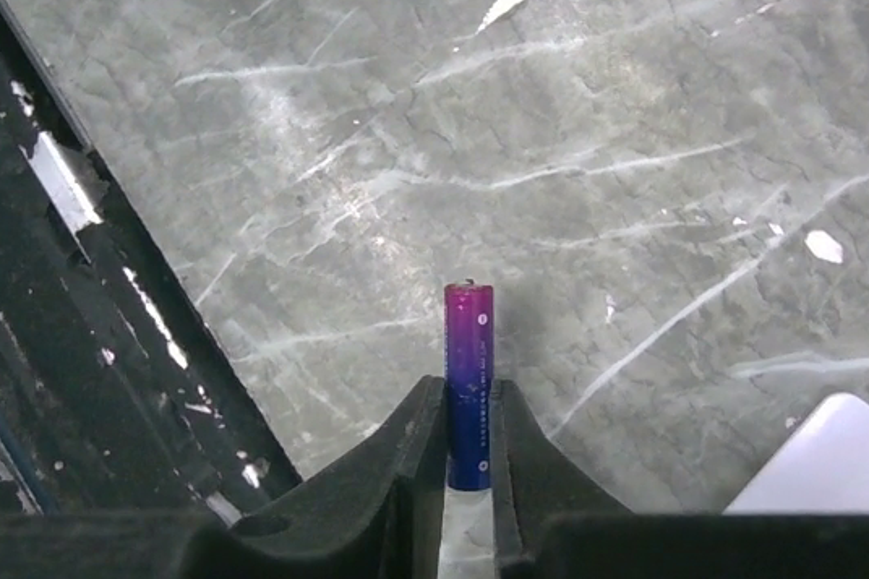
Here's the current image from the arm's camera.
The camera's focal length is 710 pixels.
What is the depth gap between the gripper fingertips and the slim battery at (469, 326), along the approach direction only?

Still 0.6 centimetres.

